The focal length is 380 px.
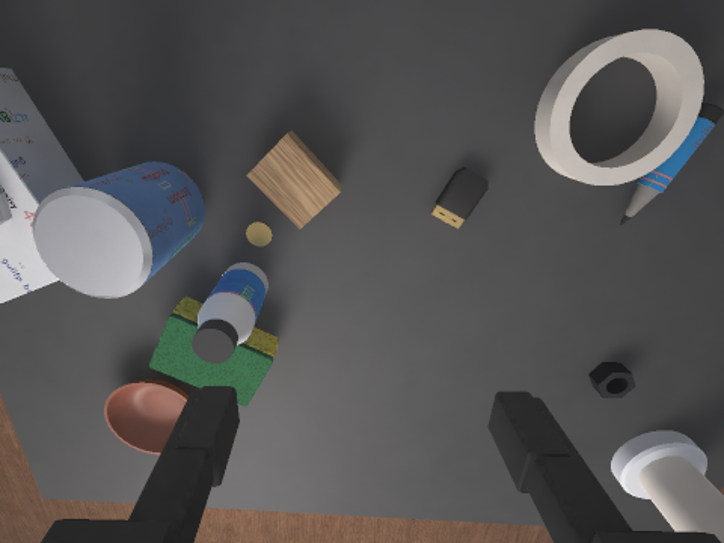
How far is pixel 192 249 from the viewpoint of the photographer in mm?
339

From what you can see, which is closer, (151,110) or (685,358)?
(151,110)

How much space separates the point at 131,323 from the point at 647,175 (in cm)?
47.9

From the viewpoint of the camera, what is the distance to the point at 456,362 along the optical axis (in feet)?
1.329

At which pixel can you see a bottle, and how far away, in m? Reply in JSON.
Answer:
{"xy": [230, 312], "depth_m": 0.276}

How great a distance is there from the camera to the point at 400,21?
278 mm

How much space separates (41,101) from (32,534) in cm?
246.6

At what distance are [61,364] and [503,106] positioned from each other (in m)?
0.495

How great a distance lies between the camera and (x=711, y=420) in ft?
1.482

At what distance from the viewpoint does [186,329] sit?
330mm

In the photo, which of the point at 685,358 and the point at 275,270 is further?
the point at 685,358

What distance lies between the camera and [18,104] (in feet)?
0.874

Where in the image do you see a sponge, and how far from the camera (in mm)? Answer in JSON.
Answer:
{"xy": [201, 373], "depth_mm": 350}

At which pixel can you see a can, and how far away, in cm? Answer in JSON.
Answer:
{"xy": [118, 228], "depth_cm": 21.6}

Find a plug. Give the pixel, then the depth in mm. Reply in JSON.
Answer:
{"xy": [459, 196], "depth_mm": 323}

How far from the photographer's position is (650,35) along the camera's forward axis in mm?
271

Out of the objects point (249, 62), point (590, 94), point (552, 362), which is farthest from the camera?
point (552, 362)

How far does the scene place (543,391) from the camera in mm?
426

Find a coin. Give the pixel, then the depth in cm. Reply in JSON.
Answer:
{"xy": [258, 234], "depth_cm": 33.5}

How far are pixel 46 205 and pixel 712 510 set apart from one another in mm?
605

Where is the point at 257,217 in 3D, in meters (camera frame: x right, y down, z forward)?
(-0.094, -0.047, 0.330)

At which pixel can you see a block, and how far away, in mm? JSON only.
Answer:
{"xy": [294, 180], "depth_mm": 288}

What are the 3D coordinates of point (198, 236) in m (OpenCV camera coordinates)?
(-0.149, -0.032, 0.334)
